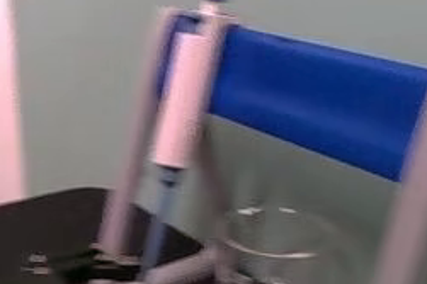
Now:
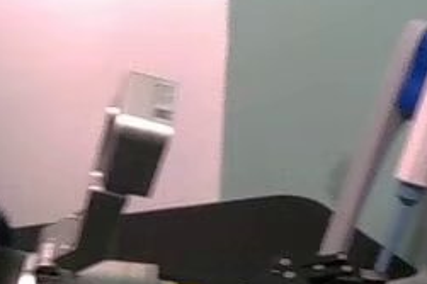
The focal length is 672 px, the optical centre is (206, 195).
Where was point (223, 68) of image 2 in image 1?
[13, 65]
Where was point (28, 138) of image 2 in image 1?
out of view
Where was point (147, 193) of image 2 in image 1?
out of view
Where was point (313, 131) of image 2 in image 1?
[103, 122]
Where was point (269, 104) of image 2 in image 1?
[60, 98]
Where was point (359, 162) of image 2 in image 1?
[127, 150]
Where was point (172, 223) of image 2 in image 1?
out of view
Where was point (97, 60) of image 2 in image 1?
out of view
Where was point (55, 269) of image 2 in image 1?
out of view
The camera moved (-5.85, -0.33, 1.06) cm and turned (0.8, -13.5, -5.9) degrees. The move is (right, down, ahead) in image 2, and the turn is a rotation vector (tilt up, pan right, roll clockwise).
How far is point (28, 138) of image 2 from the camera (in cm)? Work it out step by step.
Match in image 1: out of view, so can't triangulate
Depth by eye ~ 104.1 cm
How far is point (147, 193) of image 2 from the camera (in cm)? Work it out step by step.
Match in image 1: out of view, so can't triangulate
Depth by eye ~ 29.8 cm
